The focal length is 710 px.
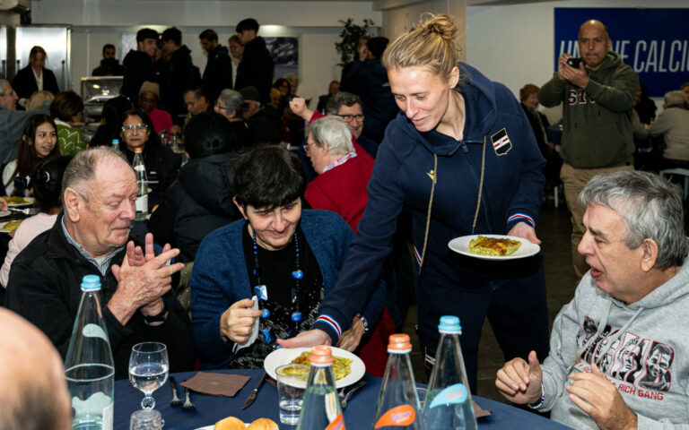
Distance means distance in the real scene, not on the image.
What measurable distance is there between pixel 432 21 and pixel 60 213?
4.42ft

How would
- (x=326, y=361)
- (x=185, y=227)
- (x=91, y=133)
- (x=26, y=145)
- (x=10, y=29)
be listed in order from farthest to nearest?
(x=10, y=29)
(x=91, y=133)
(x=26, y=145)
(x=185, y=227)
(x=326, y=361)

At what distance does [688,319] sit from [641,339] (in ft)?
0.42

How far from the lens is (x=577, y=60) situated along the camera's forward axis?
5152 mm

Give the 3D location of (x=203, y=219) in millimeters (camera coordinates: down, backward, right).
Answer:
(20, -3568, -708)

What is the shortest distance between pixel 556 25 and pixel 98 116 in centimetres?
712

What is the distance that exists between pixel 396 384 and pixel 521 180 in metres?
1.60

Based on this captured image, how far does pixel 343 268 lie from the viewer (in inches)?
93.7

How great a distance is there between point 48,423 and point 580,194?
5.63 ft

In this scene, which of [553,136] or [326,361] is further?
[553,136]

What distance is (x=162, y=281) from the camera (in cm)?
203

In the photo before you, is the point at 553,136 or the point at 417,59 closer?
the point at 417,59

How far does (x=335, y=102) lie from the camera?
530 cm

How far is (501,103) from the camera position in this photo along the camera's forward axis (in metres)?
2.57

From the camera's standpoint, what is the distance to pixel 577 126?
5.43 m

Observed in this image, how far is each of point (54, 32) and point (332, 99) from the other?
32.5 ft

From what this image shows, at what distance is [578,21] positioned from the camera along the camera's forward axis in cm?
1136

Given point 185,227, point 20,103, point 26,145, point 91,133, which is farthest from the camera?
point 20,103

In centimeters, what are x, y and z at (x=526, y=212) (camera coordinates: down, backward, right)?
(-1, -262, 67)

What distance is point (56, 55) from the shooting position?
1343 centimetres

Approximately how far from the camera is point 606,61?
17.4 feet

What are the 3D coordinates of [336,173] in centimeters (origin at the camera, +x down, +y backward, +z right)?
(-22, -379, -4)
